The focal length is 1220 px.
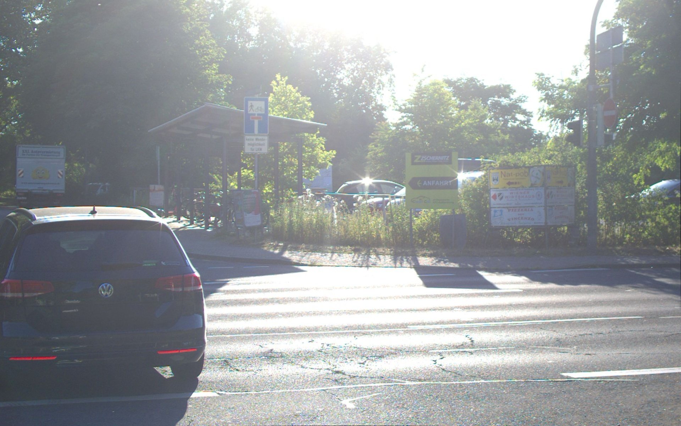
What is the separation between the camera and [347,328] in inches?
570

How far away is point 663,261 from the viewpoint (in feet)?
81.5

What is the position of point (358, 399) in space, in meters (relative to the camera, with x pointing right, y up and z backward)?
(0.16, -1.50, -9.61)

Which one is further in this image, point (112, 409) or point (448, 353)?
point (448, 353)

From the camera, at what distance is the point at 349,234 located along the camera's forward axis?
29.0 metres

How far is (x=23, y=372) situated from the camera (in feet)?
28.5

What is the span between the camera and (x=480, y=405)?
9.32m

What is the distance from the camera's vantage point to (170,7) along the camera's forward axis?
209 ft

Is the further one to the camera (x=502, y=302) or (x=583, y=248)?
(x=583, y=248)

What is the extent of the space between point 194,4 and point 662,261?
153 feet

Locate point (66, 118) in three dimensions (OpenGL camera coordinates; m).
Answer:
(-17.17, 5.65, -76.72)

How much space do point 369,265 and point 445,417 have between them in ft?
52.0

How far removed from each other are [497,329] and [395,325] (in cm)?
133

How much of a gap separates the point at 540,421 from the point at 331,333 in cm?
568

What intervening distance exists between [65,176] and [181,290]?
191 ft

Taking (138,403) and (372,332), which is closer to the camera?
(138,403)

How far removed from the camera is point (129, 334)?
8.83m

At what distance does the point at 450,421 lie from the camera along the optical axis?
8.58 m

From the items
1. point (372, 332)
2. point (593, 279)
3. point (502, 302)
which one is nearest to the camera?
point (372, 332)

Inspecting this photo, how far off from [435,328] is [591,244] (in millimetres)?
14107

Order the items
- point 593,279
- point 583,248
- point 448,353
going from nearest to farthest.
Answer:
point 448,353 → point 593,279 → point 583,248

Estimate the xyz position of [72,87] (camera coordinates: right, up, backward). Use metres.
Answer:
(-14.32, 6.49, -65.43)

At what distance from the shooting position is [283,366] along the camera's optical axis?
453 inches
